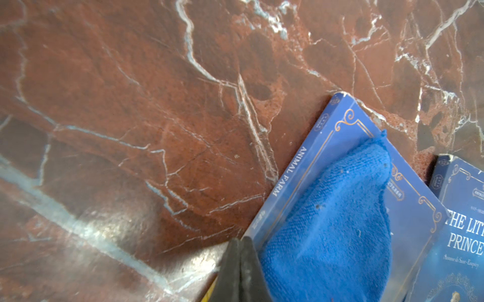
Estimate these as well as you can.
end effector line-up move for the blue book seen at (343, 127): 6.9 cm to the right, then 4.9 cm up
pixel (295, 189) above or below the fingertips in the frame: above
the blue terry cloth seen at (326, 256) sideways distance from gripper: 5.7 cm to the right
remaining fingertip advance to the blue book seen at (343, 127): 4.6 cm
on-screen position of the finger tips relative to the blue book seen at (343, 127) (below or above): below
